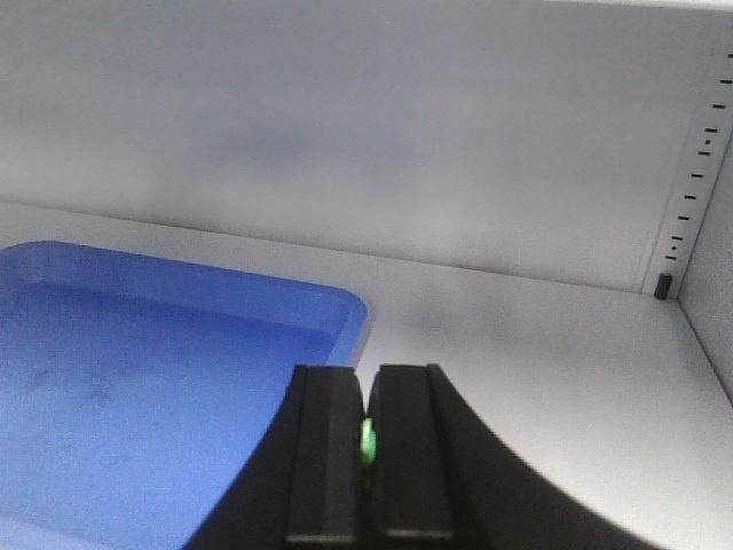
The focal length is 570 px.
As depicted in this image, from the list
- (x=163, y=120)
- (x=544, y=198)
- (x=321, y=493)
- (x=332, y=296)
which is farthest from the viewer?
(x=163, y=120)

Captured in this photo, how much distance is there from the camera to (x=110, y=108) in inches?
23.52

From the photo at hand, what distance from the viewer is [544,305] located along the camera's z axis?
521mm

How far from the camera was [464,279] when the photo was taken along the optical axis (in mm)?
557

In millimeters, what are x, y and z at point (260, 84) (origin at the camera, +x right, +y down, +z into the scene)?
(-103, -168, 553)

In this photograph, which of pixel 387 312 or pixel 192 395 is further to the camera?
pixel 387 312

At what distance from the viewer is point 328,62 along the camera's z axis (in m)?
0.530

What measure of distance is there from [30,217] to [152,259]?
24.3 cm

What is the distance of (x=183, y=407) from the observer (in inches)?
14.69

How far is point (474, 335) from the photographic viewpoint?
0.472 meters

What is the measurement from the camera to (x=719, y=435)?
1.255 ft

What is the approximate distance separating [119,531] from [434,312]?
294mm

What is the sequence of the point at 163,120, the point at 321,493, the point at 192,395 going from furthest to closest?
the point at 163,120 → the point at 192,395 → the point at 321,493

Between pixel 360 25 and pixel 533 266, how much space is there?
0.285m

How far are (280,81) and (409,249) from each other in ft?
0.693

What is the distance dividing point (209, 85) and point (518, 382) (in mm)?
403

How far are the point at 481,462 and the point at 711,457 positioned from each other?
14.30 inches

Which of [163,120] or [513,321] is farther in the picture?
[163,120]

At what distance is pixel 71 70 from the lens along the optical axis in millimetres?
588

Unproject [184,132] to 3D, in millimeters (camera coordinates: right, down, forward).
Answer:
(-189, -129, 592)

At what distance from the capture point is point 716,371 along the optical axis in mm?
447

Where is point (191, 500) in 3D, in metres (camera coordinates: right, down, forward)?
(-0.095, 0.133, 0.310)

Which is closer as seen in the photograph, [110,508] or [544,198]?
[110,508]
